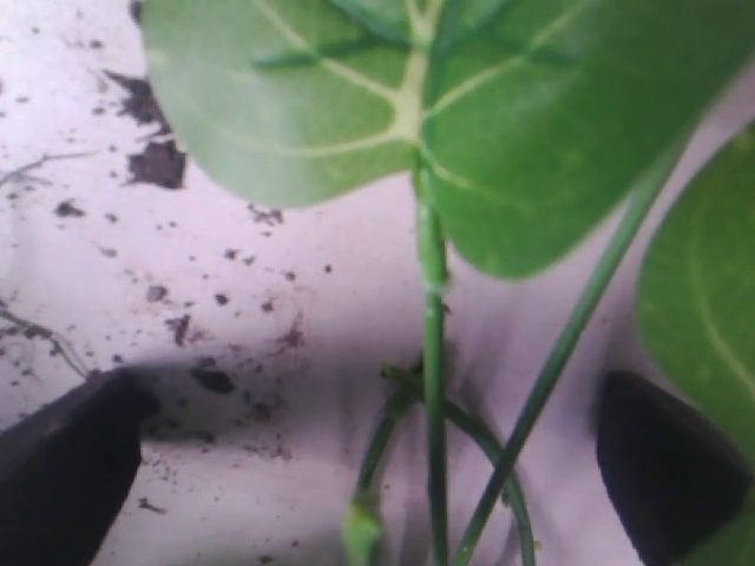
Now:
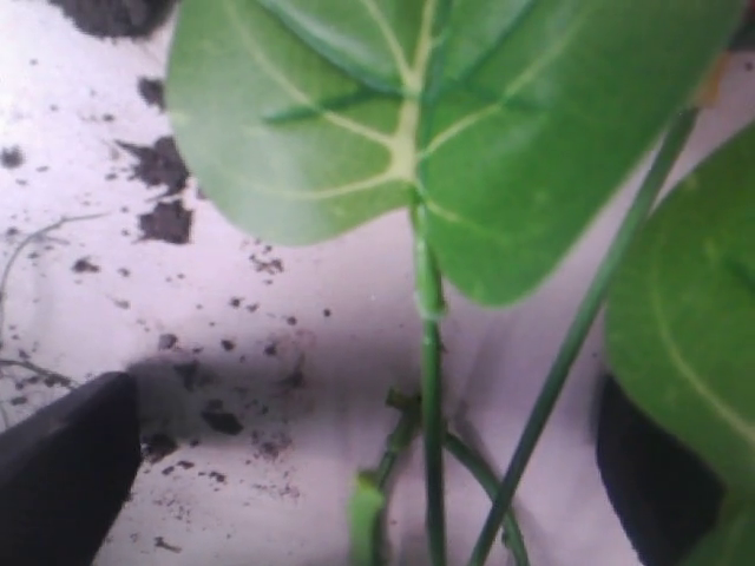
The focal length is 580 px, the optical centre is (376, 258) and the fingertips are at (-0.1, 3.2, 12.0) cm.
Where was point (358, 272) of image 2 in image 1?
[361, 227]
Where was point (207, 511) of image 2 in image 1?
[194, 472]
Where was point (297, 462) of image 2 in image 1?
[291, 424]
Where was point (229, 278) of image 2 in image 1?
[224, 229]
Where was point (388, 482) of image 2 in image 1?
[386, 450]
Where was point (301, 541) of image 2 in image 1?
[291, 505]
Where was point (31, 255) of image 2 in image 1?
[9, 195]
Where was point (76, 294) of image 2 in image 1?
[58, 240]
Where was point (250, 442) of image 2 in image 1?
[242, 403]
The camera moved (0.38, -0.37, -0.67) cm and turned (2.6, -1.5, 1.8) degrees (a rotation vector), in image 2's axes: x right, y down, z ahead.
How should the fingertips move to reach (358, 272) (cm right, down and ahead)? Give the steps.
In image 1: (361, 227)
Lens distortion: small
Without the rotation = (361, 227) rotated by (-2.6, 1.5, -1.8) degrees = (376, 254)
Parallax in x = 376 - 358 = 18 px
Pixels from centre = 376 - 376 = 0 px
Depth = (focal length · move right - pixels from centre · move ahead) / parallax = (580 · 0.38 - 0 · (-0.67)) / 18 = (220.4 - 0) / 18 = 220.4 / 18 = 12.2 cm
Right of the camera = (x - centre x) · depth / focal length = (358 - 376) · 12.2 / 580 = -0.4 cm
Down from the camera = (y - centre y) · depth / focal length = (272 - 258) · 12.2 / 580 = 0.3 cm
From the fingertips = (right, down, depth) - fingertips = (-0.4, 0.3, 12.2) - (-0.1, 3.2, 12.0) = (-0.3, -2.9, 0.2) cm
Between the fingers? no
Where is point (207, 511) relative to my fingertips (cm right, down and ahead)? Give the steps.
In image 1: (194, 472)
Lens distortion: small
Without the rotation = (194, 472) rotated by (-2.6, 1.5, -1.8) degrees = (215, 506)
Parallax in x = 215 - 207 = 8 px, too small to triangulate
Depth by eye ≈ 14.1 cm
Right of the camera = (x - centre x) · depth / focal length = (207 - 376) · 14.1 / 580 = -4.1 cm
Down from the camera = (y - centre y) · depth / focal length = (511 - 258) · 14.1 / 580 = 6.2 cm
From the fingertips = (right, down, depth) - fingertips = (-4.1, 6.2, 14.1) - (-0.1, 3.2, 12.0) = (-4.0, 3.0, 2.1) cm
Between the fingers? no
